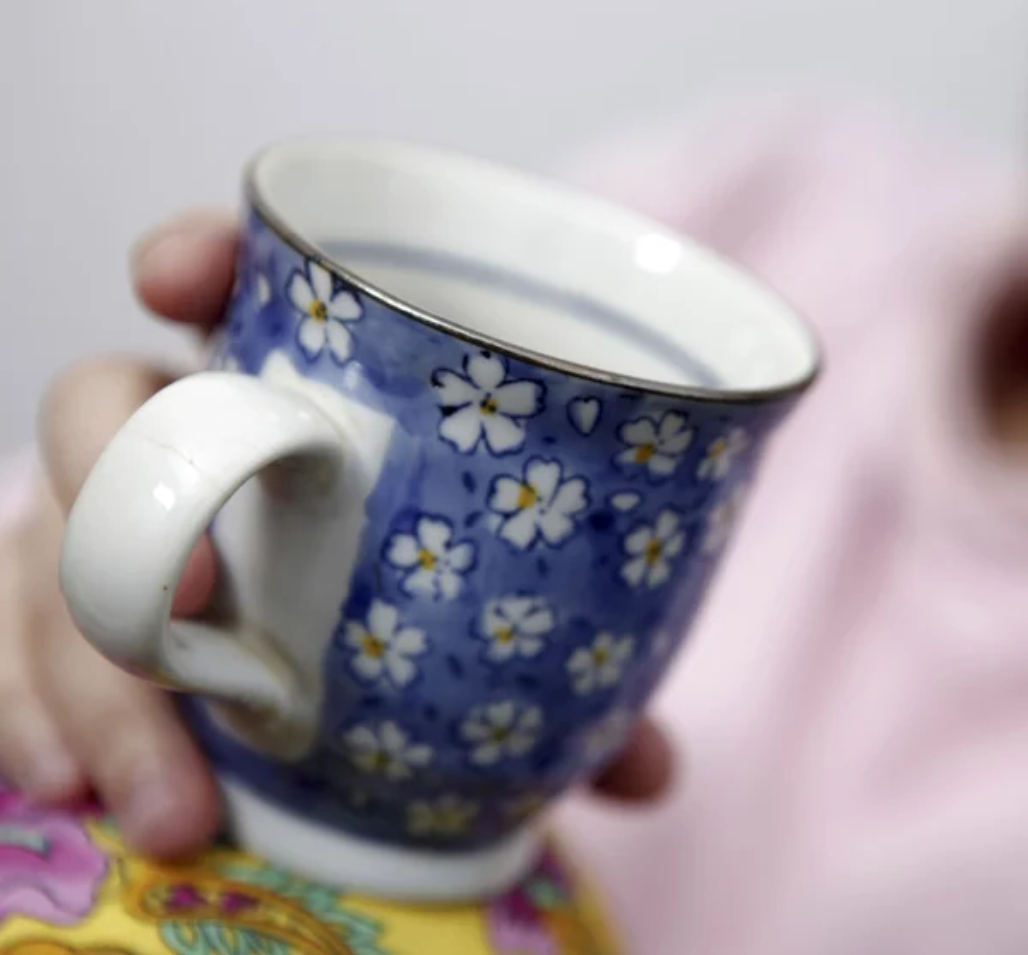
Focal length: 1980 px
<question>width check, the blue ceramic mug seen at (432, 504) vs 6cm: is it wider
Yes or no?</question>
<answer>Yes.</answer>
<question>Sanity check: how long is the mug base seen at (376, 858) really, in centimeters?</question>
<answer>4.7</answer>
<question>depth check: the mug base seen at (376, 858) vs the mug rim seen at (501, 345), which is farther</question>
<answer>mug base</answer>
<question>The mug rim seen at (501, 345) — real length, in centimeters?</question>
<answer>8.3</answer>
